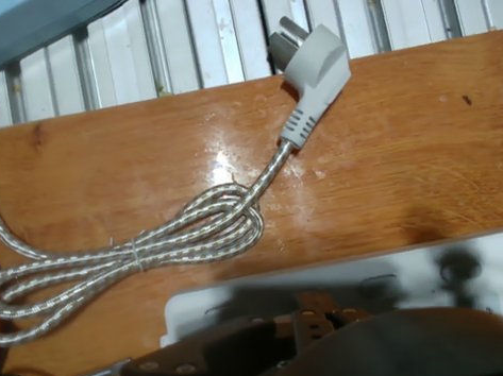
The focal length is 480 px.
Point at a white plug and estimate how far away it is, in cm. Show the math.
Location: (308, 53)
Edge pixels: (290, 82), (350, 75)
Size in the image = sqrt((350 - 290)**2 + (82 - 75)**2) = 60 px
Physical size ~ 3.3 cm
Depth = focal length * physical size / size in the image = 480 * 3.3 / 60 = 26.4 cm
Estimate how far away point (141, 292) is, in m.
0.284
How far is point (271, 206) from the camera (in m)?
0.288
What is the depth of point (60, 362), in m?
0.280
